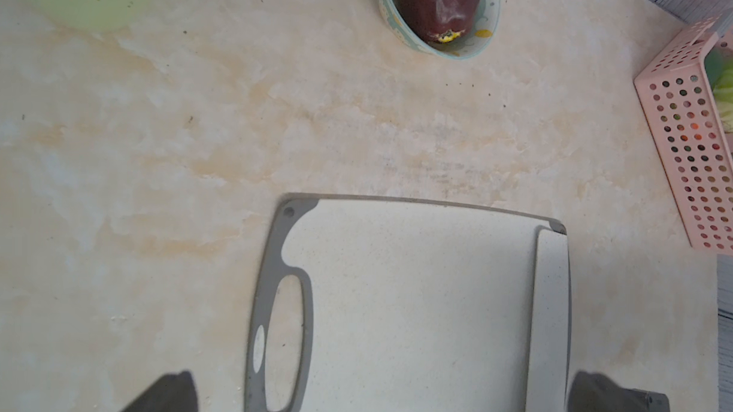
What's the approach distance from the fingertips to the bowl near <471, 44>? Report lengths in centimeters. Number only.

27.8

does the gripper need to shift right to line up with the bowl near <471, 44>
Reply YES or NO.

YES

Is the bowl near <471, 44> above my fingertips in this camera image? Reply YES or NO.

YES

